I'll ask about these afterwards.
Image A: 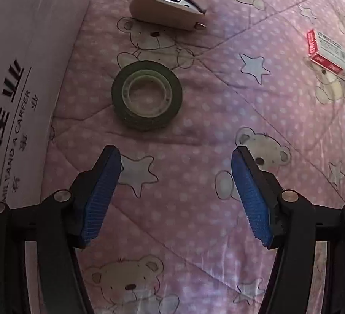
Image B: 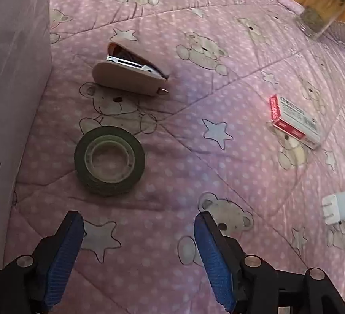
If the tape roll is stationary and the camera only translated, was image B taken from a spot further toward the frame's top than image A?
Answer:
yes
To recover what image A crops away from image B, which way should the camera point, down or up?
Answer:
up
